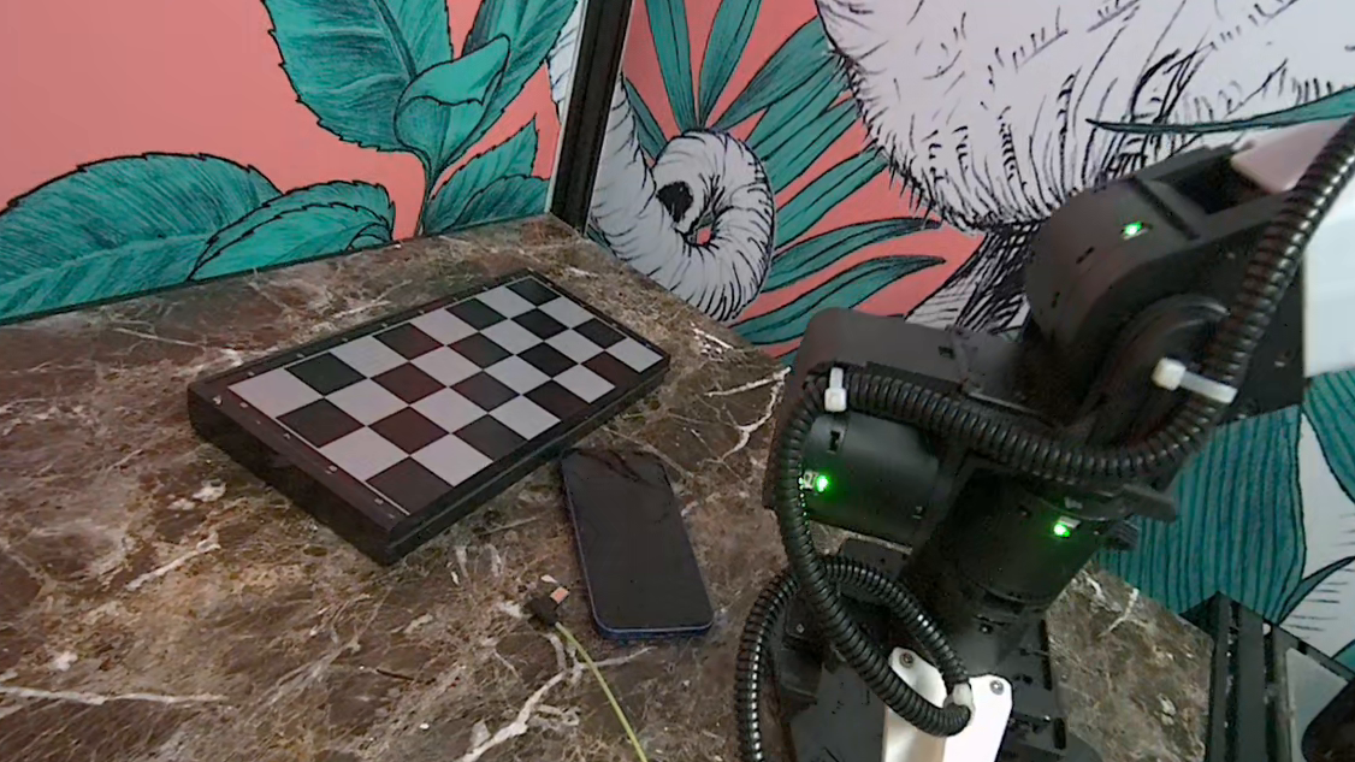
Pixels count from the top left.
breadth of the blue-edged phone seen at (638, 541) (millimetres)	73
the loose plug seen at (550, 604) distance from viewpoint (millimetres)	437
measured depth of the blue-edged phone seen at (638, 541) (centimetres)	49.8
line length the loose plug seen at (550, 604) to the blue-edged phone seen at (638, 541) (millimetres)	78
